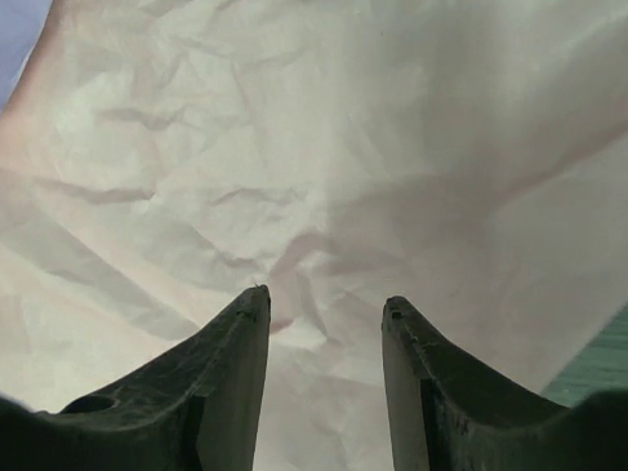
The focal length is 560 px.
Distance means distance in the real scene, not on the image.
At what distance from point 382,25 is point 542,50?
0.148 feet

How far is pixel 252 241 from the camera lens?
0.210 metres

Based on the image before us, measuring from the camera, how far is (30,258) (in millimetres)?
260

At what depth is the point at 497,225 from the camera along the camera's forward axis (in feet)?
0.554

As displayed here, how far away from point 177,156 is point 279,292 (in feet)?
0.206

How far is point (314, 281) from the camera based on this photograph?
0.205 m

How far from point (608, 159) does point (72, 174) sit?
0.645 ft

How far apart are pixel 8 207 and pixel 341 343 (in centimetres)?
16.2

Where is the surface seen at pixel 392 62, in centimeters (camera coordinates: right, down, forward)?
(2.3, -5.1, 16.4)

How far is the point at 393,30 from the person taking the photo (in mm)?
160

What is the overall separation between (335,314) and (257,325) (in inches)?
3.37

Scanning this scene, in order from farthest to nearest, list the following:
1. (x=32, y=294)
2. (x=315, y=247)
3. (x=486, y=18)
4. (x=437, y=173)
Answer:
(x=32, y=294) → (x=315, y=247) → (x=437, y=173) → (x=486, y=18)

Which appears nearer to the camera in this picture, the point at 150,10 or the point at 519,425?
the point at 519,425

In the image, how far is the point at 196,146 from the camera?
0.203 metres

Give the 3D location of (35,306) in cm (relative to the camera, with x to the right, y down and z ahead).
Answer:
(-13.4, 3.4, 27.1)

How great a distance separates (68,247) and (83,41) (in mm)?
89

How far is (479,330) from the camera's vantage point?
0.615 feet

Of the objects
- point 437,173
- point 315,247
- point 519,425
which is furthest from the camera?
point 315,247

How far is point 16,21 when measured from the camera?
0.673ft

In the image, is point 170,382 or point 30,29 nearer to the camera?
point 170,382

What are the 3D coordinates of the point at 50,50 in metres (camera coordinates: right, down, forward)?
(-0.099, -0.069, 0.213)

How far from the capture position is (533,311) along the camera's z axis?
179 millimetres

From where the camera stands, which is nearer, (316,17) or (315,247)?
(316,17)
